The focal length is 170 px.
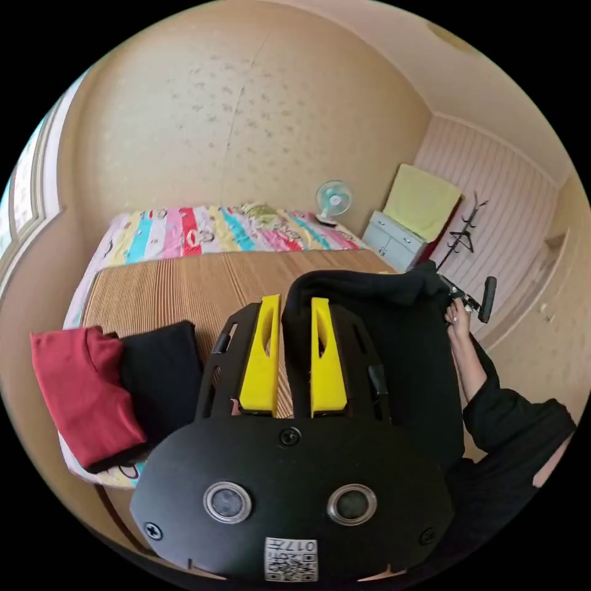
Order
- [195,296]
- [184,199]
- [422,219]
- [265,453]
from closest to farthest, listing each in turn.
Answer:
[265,453] < [195,296] < [184,199] < [422,219]

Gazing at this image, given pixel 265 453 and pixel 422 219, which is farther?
pixel 422 219

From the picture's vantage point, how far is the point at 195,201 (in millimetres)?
1325

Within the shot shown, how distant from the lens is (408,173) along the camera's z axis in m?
1.915

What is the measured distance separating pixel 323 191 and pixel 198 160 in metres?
1.296

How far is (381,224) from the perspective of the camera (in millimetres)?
2436

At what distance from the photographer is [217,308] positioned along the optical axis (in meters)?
0.657

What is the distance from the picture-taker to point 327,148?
58.51 inches

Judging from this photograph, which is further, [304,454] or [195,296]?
[195,296]

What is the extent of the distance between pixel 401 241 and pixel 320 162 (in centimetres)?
155.2

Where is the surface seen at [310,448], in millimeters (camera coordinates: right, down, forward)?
(4, 46, 43)

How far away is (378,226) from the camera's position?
249.4cm

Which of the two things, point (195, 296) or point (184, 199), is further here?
point (184, 199)

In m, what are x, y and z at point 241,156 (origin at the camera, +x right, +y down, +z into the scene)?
(-0.542, -1.359, 1.232)

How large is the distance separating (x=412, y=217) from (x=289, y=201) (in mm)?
1836

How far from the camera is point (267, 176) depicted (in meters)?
1.504

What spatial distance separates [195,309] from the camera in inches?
24.37

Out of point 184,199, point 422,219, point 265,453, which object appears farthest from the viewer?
point 422,219

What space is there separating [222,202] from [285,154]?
2.662ft

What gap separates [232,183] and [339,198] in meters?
1.134

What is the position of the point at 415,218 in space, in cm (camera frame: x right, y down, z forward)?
(172.6, -124.4, 207.9)

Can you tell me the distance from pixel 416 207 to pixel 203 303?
2894 millimetres

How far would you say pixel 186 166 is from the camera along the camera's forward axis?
106.3cm
